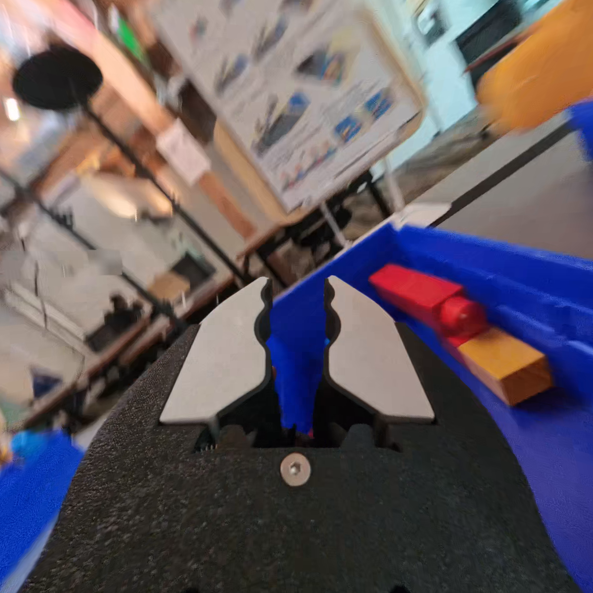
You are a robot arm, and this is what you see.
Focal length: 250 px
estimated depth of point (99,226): 4240 mm
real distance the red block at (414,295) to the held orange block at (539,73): 162 mm
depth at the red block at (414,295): 223 mm
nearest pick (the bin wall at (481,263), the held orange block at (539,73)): the held orange block
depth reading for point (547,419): 155 mm
